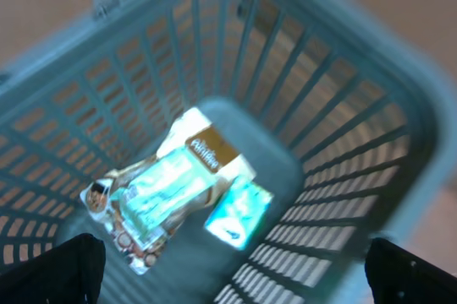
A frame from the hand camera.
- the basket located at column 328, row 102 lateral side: Right
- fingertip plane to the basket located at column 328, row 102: 10 inches
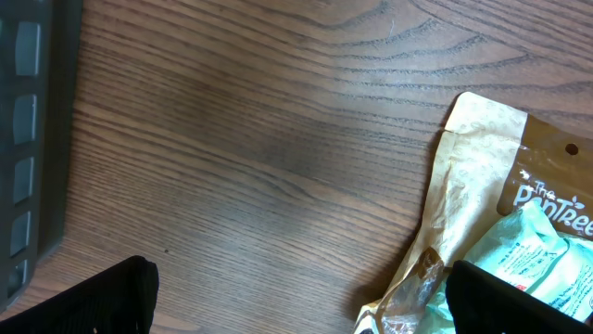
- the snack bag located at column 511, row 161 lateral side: Right
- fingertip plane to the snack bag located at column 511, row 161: 4 inches
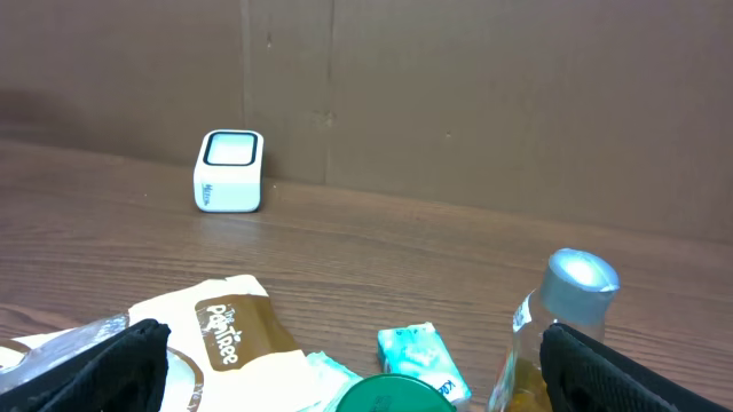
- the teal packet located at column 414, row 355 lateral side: Right
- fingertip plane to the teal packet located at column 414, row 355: 6 inches
